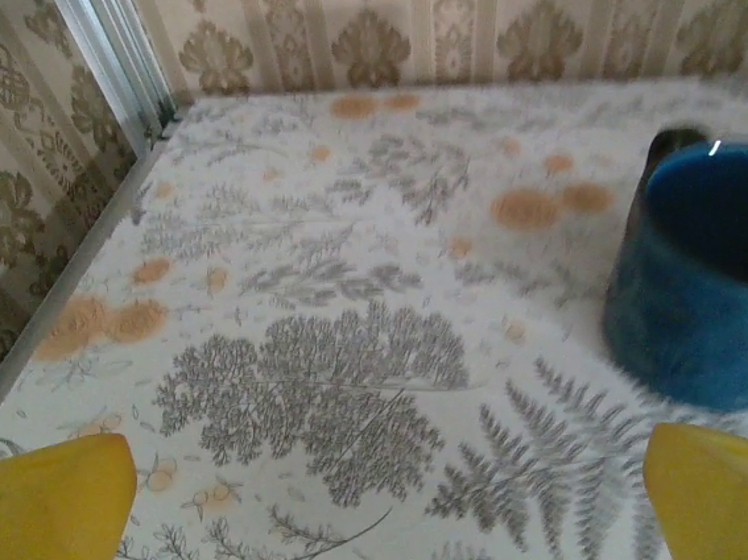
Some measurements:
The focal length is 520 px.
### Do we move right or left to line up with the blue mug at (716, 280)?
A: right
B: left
A

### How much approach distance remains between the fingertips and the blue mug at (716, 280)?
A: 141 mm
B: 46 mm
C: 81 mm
C

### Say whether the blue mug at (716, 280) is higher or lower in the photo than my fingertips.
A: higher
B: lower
A

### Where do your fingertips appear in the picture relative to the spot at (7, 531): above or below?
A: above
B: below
A

